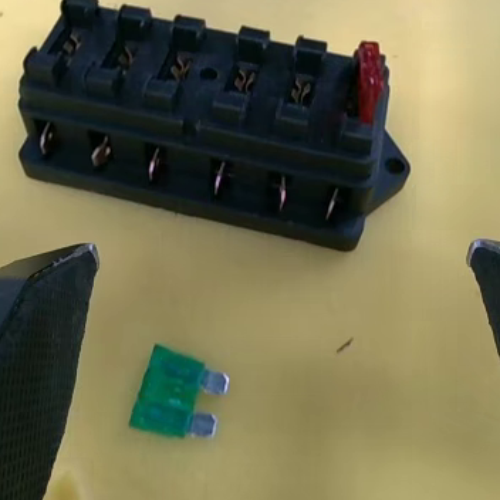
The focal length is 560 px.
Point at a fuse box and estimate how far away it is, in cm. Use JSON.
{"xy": [209, 135], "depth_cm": 13.8}
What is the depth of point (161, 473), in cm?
11.7
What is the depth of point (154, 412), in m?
0.119
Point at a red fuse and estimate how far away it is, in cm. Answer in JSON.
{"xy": [367, 81], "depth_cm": 13.5}
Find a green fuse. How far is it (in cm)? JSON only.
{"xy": [169, 394], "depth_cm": 12.2}
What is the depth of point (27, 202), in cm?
15.7
